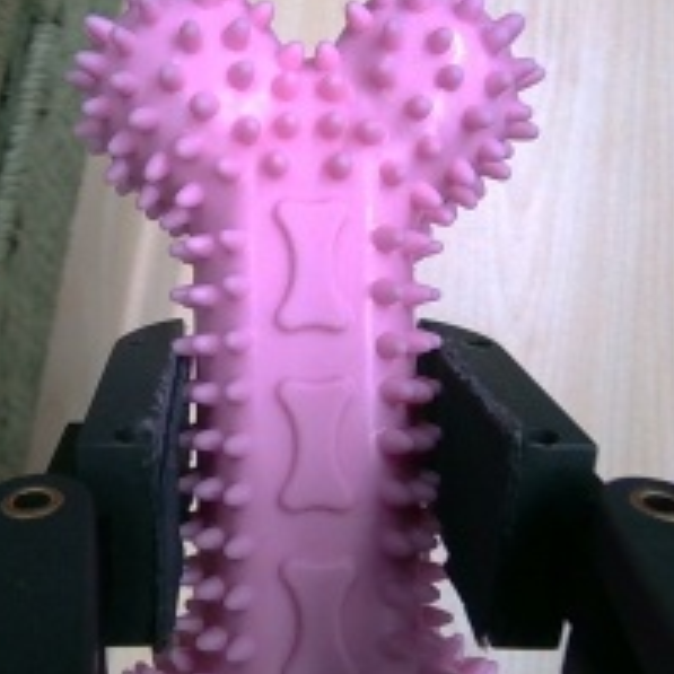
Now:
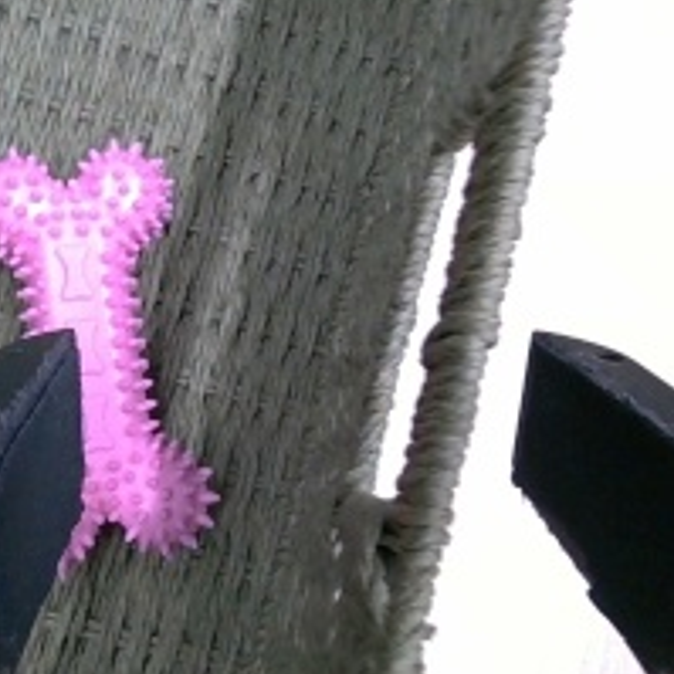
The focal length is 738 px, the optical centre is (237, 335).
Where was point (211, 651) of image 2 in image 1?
out of view
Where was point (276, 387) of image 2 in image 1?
hidden
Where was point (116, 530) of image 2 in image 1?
out of view
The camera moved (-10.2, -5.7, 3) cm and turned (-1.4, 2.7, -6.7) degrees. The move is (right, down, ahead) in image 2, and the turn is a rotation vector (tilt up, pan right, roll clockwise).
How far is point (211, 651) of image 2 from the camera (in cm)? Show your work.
Match in image 1: out of view, so can't triangulate
Estimated depth: about 21.8 cm
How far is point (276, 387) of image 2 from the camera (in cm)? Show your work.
Match in image 1: hidden, so can't triangulate
Estimated depth: about 23.0 cm
